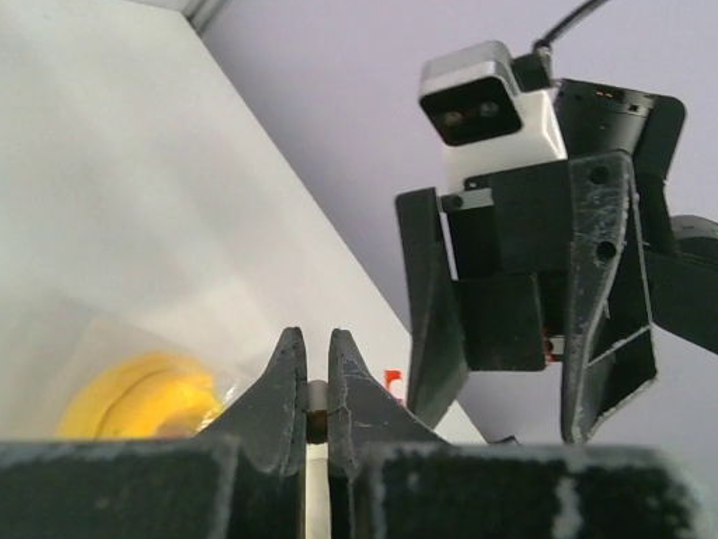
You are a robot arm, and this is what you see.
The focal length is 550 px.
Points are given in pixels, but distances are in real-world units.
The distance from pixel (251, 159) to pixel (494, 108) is 440 millimeters.
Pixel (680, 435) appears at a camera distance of 674 millimeters.
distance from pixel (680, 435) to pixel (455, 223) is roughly 561 millimeters
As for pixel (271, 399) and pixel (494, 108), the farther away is pixel (494, 108).
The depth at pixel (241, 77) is 758 millimeters.
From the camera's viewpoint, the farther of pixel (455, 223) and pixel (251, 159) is pixel (251, 159).
